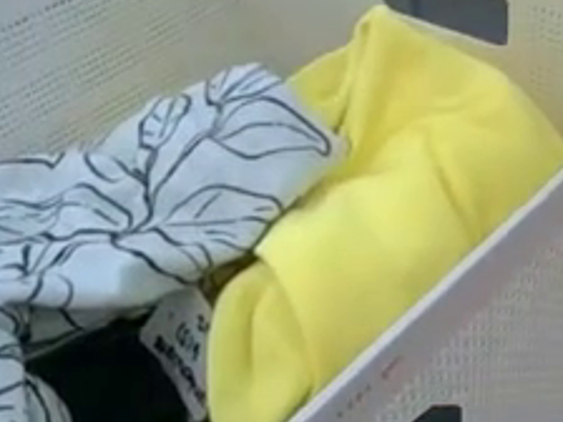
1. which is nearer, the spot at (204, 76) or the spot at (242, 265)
the spot at (242, 265)
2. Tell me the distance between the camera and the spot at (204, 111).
35.4 cm
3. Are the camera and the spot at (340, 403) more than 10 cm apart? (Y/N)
Y
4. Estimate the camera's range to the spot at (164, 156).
34.2 cm
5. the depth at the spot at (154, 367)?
32.8 cm
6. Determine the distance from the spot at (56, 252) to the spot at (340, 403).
15.6 cm
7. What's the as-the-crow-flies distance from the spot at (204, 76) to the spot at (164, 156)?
14.3 cm
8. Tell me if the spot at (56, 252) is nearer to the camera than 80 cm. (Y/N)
Y
